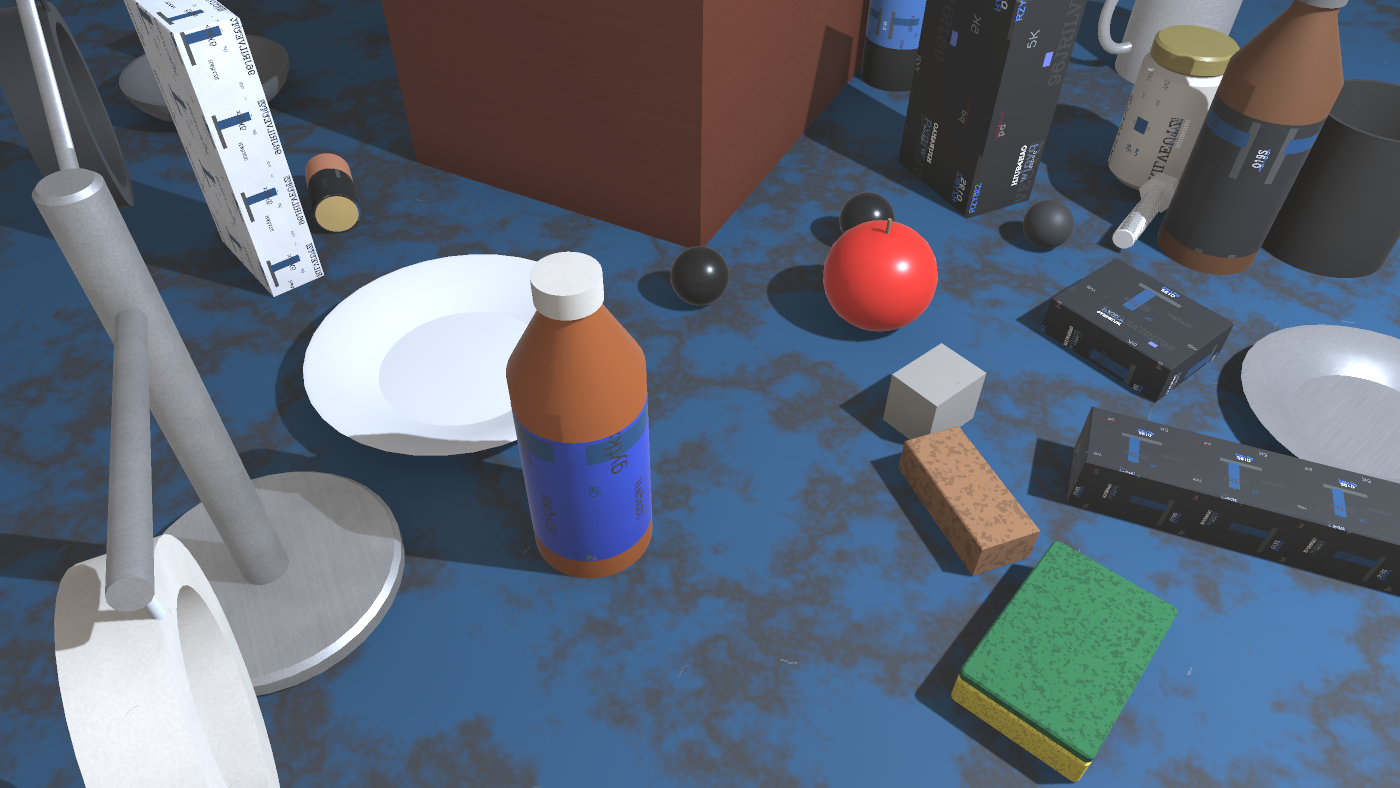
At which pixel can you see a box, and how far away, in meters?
[229,136], 0.577 meters

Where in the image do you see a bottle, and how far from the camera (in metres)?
[581,423], 0.415 metres

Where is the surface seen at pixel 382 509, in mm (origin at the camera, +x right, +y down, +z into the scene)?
(-168, 61, 508)

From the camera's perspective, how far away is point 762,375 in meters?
0.61

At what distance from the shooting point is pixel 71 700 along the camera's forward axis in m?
0.24

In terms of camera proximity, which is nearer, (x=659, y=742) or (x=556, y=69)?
(x=659, y=742)

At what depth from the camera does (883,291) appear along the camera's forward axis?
591 millimetres

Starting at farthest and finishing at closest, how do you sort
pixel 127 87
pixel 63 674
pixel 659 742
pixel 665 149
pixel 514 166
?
pixel 127 87 > pixel 514 166 > pixel 665 149 > pixel 659 742 > pixel 63 674

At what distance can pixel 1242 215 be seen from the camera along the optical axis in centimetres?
65.1

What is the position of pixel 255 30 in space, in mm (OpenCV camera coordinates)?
(-444, -363, 957)

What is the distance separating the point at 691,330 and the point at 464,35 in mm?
267

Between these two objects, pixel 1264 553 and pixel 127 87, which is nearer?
pixel 1264 553

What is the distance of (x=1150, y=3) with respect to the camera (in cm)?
85.2

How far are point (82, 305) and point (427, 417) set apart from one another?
0.909ft

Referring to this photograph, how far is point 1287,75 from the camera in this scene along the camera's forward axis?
589 mm

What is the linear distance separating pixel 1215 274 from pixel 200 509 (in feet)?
2.21

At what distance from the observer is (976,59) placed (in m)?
0.67

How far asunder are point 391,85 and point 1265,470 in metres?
0.76

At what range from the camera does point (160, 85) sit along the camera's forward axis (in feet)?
2.01
